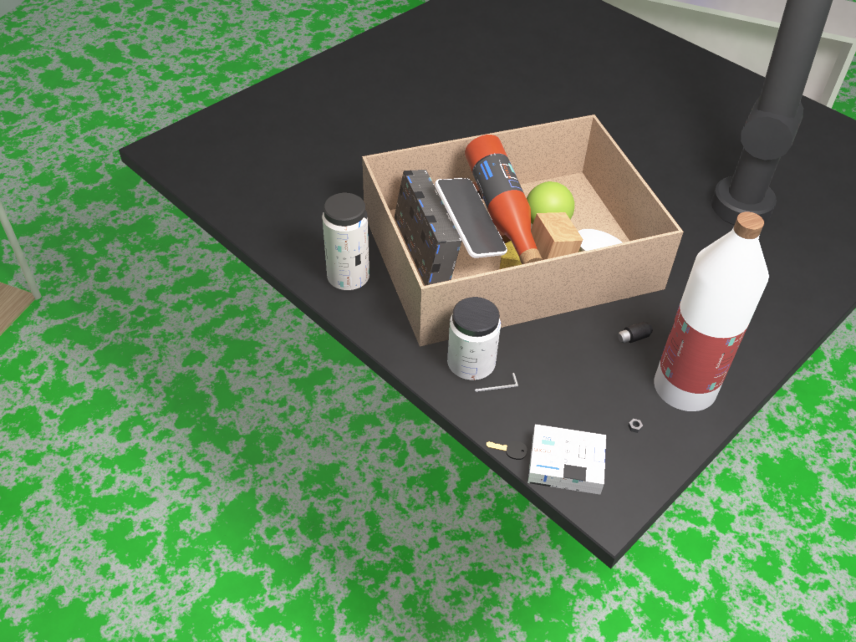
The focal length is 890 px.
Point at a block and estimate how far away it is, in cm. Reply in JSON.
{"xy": [555, 235], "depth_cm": 130.8}
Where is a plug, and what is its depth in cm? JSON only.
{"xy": [635, 333], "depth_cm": 129.5}
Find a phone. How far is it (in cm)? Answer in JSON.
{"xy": [471, 217], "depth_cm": 133.0}
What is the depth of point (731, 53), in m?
2.320
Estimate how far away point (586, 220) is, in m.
1.485
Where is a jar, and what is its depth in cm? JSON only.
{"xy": [473, 338], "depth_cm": 118.8}
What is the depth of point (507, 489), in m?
2.153
